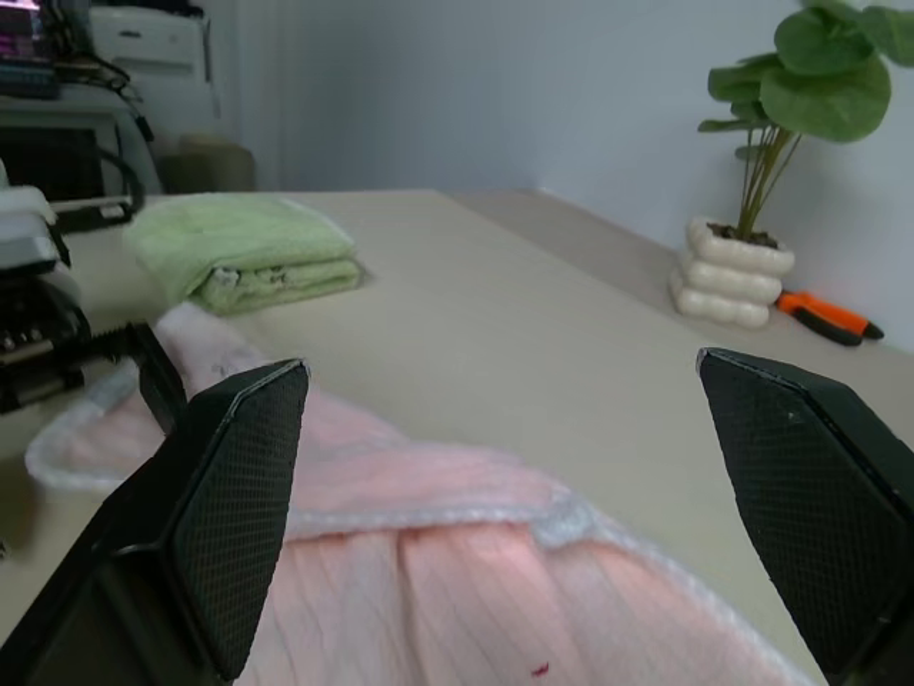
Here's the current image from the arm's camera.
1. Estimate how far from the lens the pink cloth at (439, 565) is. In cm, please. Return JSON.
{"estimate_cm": 24.6}
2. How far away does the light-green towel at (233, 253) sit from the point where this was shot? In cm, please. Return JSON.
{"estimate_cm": 41.6}
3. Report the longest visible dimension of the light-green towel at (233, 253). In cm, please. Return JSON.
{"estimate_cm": 16.4}
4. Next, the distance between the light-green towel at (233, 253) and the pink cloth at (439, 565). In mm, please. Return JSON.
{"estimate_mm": 283}
